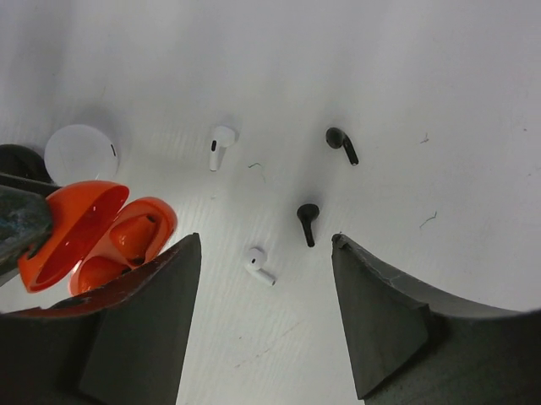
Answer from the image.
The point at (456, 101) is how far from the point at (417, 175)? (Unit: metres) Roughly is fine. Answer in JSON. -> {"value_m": 0.06}
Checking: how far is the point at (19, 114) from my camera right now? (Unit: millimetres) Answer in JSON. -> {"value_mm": 241}
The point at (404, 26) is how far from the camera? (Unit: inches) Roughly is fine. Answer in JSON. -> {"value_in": 9}
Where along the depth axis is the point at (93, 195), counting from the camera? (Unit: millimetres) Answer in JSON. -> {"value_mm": 105}
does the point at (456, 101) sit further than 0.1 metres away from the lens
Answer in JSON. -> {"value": true}
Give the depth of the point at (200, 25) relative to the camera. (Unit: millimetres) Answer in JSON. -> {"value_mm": 230}
